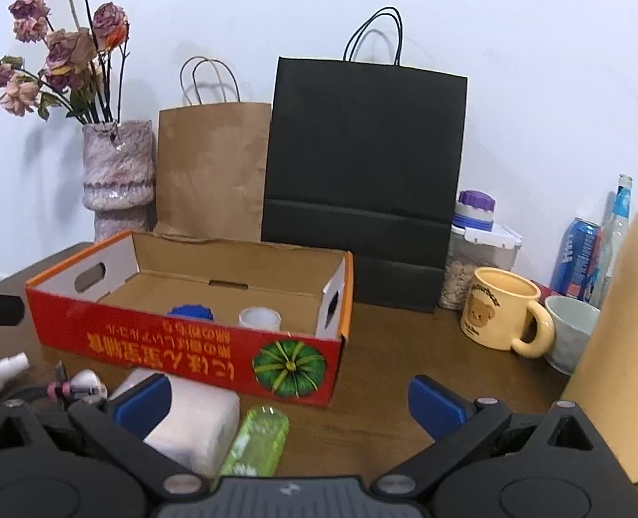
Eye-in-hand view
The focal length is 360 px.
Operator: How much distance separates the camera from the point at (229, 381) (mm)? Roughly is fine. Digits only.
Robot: 292
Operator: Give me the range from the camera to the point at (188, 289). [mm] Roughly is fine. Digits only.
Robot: 488
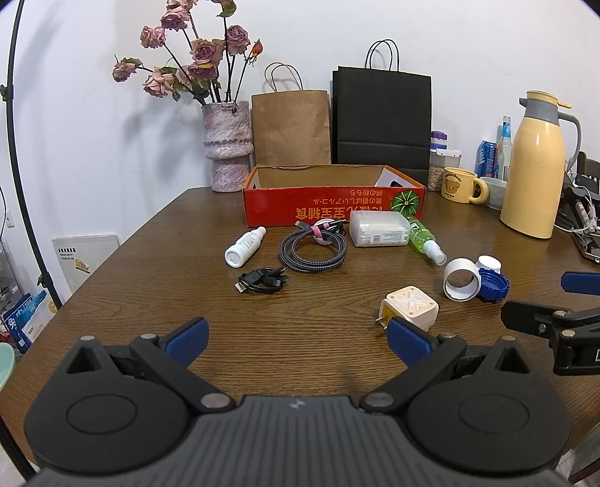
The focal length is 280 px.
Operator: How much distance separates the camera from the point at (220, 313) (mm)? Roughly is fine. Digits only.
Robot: 286
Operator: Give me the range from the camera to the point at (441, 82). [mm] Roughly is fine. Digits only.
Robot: 670
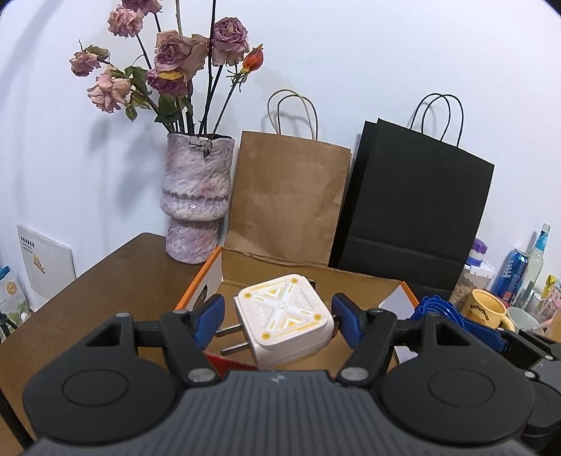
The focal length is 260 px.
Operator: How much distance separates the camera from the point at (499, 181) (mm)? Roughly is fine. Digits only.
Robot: 458
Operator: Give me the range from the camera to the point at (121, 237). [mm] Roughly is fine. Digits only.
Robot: 623
